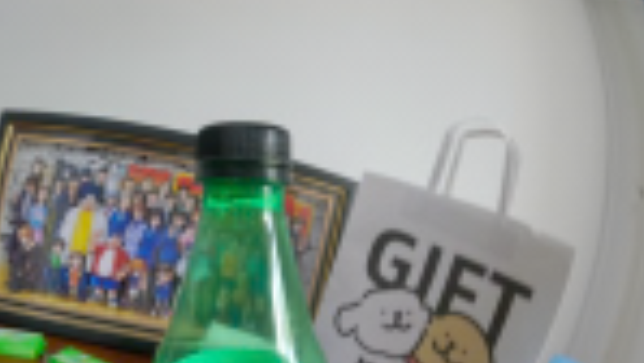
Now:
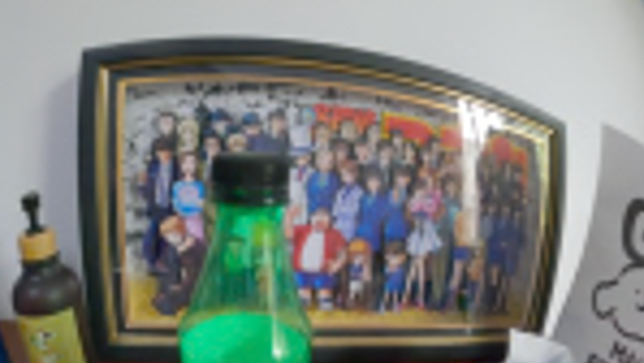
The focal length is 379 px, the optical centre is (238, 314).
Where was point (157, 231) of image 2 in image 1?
[16, 234]
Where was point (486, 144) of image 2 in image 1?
hidden
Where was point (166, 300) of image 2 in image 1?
[13, 281]
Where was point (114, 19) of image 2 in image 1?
[31, 88]
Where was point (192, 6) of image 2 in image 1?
[78, 87]
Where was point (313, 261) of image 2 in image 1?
[106, 269]
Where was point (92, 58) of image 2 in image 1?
[6, 116]
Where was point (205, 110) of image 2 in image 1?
[61, 162]
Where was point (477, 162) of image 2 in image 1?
hidden
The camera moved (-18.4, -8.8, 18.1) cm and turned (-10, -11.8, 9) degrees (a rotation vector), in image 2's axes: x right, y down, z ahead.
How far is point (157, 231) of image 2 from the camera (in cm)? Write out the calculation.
Same point in image 1: (16, 234)
Lens distortion: too large to triangulate
Estimated depth ≈ 38.5 cm
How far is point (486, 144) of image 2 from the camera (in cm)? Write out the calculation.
Same point in image 1: hidden, so can't triangulate
Estimated depth ≈ 35.4 cm
